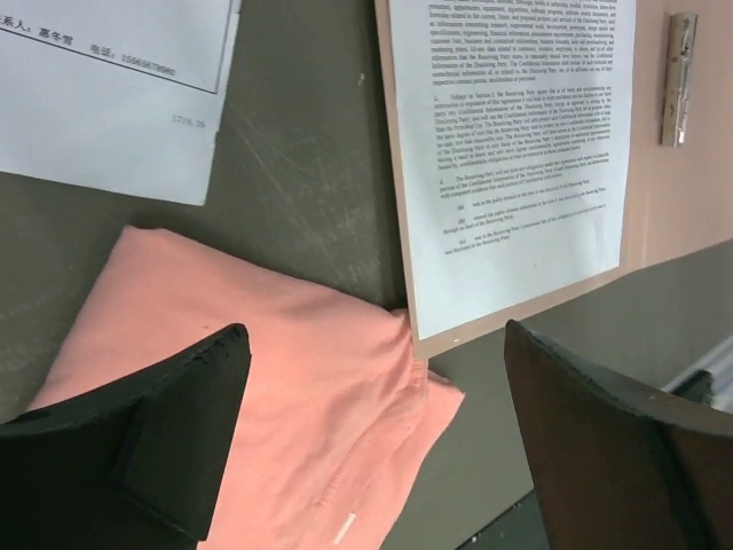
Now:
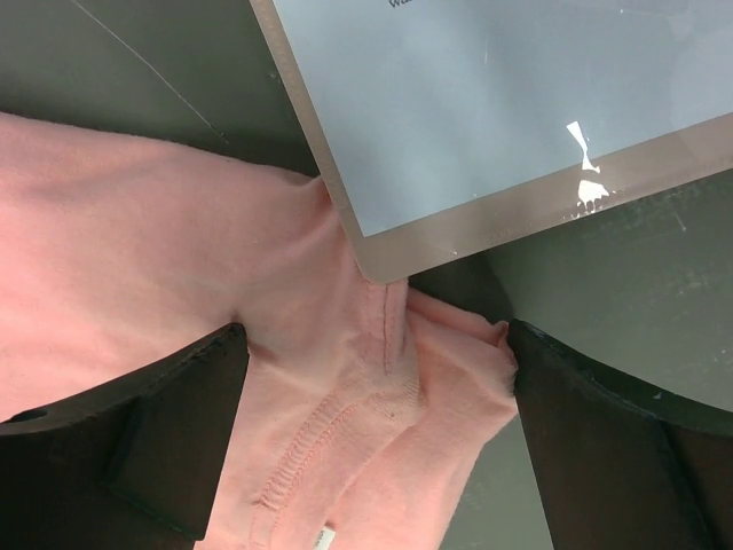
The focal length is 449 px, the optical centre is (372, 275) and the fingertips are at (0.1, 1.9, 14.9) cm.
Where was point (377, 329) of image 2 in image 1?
[415, 382]
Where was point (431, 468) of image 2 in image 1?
[413, 459]
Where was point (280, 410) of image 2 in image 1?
[344, 438]
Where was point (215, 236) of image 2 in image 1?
[355, 339]
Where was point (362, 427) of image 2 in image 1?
[385, 441]
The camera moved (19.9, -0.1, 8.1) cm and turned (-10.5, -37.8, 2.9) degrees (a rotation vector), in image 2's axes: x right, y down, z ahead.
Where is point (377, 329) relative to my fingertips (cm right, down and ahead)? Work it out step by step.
Same point in image 1: (415, 382)
Lens distortion: small
With the camera's turn undone = (415, 382) rotated by (10.5, 37.8, -2.9) degrees = (793, 305)
Disparity in x = 793 − 377 = 416 px
Pixels from centre = 793 − 372 = 421 px
Depth = (focal length × move right − pixels from centre × move ahead) ÷ disparity = (449 × 19.9 − 421 × 8.1) ÷ 416 = (8935.1 − 3410.1) ÷ 416 = 5525 ÷ 416 = 13.3 cm
Right of the camera = (x − centre x) × depth ÷ focal length = (377 − 372) × 13.3 ÷ 449 = 0.1 cm
Down from the camera = (y − centre y) × depth ÷ focal length = (329 − 275) × 13.3 ÷ 449 = 1.6 cm
Offset = (right, down, depth) − fingertips = (0.1, 1.6, 13.3) − (0.1, 1.9, 14.9) = (0.0, -0.3, -1.6) cm
Between the fingers? maybe
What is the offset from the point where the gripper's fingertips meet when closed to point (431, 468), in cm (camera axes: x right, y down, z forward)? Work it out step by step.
Same point in image 1: (413, 459)
Lens distortion: small
With the camera's turn undone = (413, 459) rotated by (10.5, 37.8, -2.9) degrees = (786, 401)
Disparity in x = 786 − 431 = 355 px
Pixels from centre = 786 − 372 = 414 px
Depth = (focal length × move right − pixels from centre × move ahead) ÷ disparity = (449 × 19.9 − 414 × 8.1) ÷ 355 = (8935.1 − 3353.4) ÷ 355 = 5581.7 ÷ 355 = 15.7 cm
Right of the camera = (x − centre x) × depth ÷ focal length = (431 − 372) × 15.7 ÷ 449 = 2.1 cm
Down from the camera = (y − centre y) × depth ÷ focal length = (468 − 275) × 15.7 ÷ 449 = 6.7 cm
Offset = (right, down, depth) − fingertips = (2.1, 6.7, 15.7) − (0.1, 1.9, 14.9) = (2.0, 4.8, 0.8) cm
Between the fingers? no
